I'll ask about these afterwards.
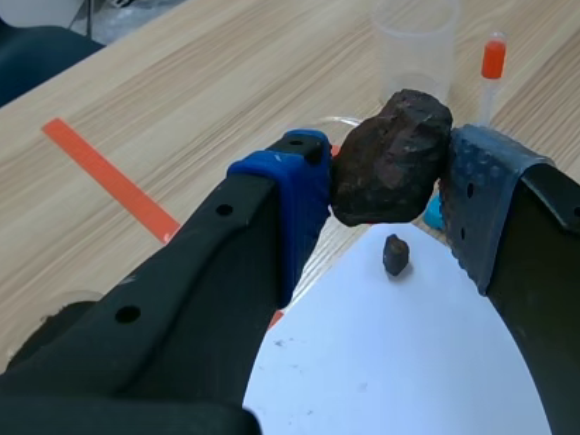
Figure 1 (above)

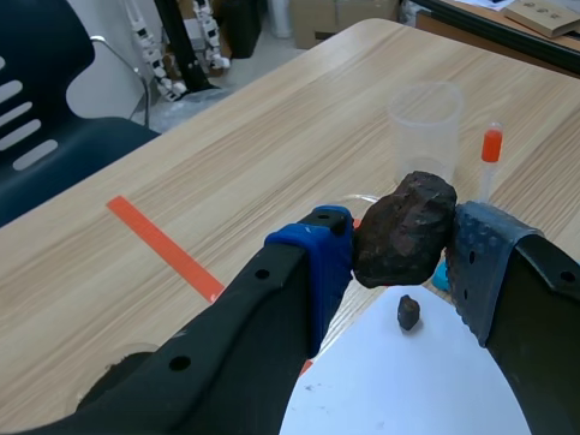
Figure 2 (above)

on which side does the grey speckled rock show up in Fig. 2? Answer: right
